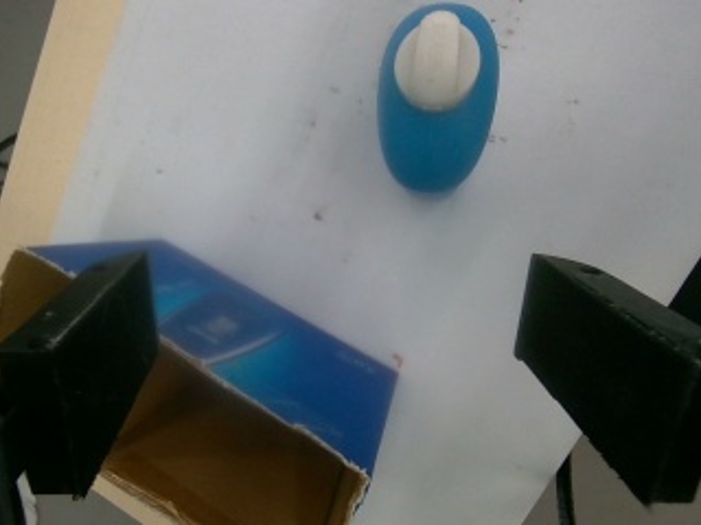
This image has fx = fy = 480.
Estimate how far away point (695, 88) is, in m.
0.31
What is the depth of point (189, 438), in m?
0.35
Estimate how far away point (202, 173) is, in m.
0.42
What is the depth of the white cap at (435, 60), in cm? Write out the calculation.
Actual size ≈ 3.2 cm
Edges: (408, 33), (467, 92)
Size in the image = √((467 − 408)² + (92 − 33)²) = 83 px
Distance from the camera = focal length × actual size ÷ size in the image = 480 × 3.2 ÷ 83 = 18.5 cm
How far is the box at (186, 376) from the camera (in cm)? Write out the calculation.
Actual size ≈ 17.5 cm
Edges: (124, 488), (239, 284)
Size in the image = √((239 − 124)² + (488 − 284)²) = 234 px
Distance from the camera = focal length × actual size ÷ size in the image = 480 × 17.5 ÷ 234 = 35.9 cm
